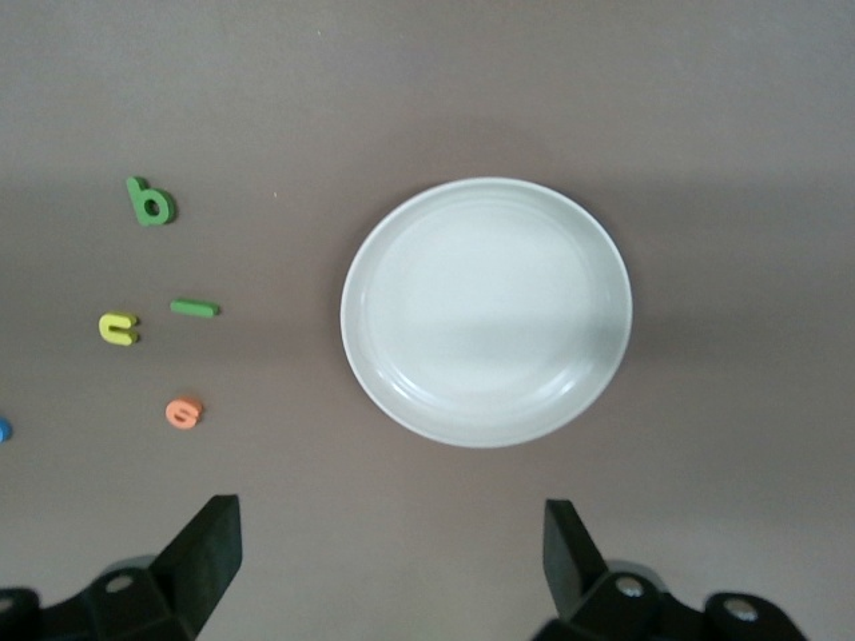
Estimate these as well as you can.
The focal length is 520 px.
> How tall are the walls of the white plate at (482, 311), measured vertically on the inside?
22 millimetres
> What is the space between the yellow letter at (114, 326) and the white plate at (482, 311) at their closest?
160 millimetres
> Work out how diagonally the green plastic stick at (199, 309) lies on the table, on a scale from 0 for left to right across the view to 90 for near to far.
9 deg
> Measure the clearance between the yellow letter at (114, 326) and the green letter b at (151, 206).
73 millimetres
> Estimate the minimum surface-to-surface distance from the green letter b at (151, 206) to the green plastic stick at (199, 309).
54 millimetres
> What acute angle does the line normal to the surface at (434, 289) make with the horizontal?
88 deg
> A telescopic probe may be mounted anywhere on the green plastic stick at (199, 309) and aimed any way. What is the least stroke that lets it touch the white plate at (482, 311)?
97 millimetres
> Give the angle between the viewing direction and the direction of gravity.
22 deg
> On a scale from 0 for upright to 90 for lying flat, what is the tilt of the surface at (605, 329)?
54 deg
